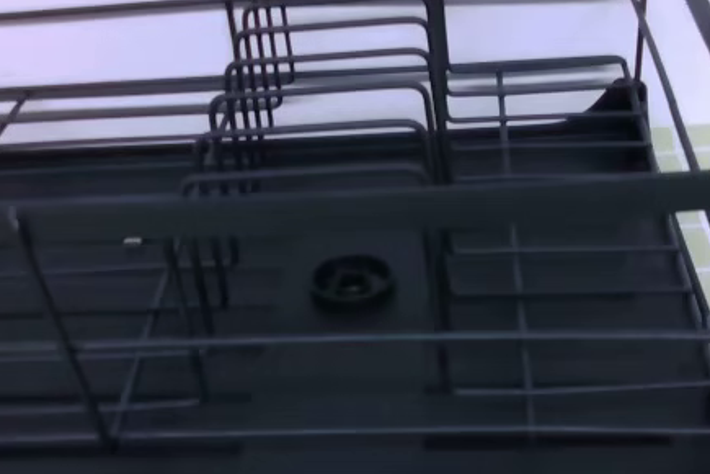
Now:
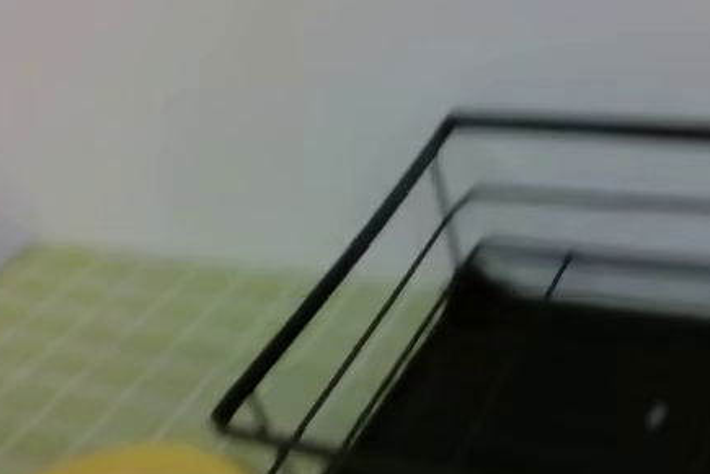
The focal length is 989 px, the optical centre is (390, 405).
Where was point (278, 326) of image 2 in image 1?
out of view
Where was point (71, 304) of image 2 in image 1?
out of view
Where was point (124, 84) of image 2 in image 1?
out of view
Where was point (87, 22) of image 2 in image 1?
out of view
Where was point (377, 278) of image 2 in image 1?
out of view
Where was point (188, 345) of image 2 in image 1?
out of view
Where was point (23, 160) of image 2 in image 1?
out of view
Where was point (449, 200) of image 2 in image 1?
out of view
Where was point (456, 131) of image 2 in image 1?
out of view
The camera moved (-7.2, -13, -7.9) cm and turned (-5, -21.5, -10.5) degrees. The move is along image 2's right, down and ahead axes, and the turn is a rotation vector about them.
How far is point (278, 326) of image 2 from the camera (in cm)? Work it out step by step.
Match in image 1: out of view, so can't triangulate
Depth ≈ 69.2 cm
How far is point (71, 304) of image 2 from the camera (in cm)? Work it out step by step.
Match in image 1: out of view, so can't triangulate
Depth ≈ 75.1 cm
